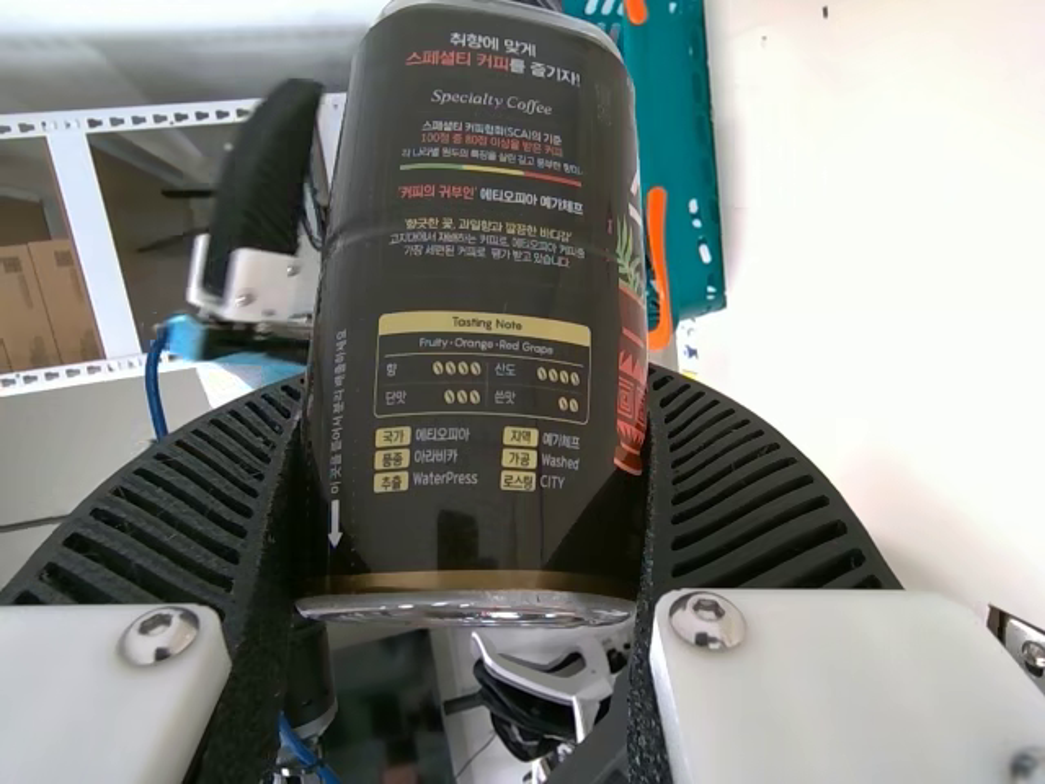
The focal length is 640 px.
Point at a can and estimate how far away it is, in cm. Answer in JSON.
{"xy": [474, 428], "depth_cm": 8.9}
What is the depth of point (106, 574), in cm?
7.4
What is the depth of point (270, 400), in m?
0.107
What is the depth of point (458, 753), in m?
2.604
